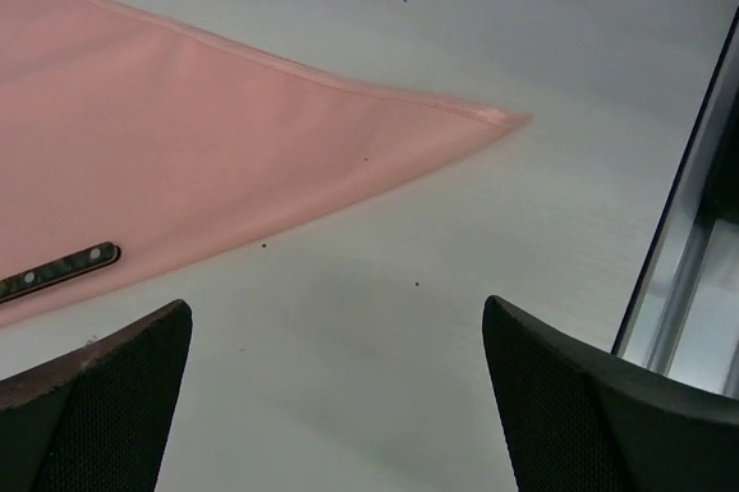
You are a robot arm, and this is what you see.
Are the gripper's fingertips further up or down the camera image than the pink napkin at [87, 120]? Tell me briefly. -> In the camera image, the gripper's fingertips appear further down.
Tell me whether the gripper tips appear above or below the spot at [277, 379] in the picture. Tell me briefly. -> In the picture, the gripper tips are above the spot at [277, 379].
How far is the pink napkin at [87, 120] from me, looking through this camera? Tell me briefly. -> 0.343 m from the camera.
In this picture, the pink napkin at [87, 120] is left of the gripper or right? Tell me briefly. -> Left, as far as I can tell.
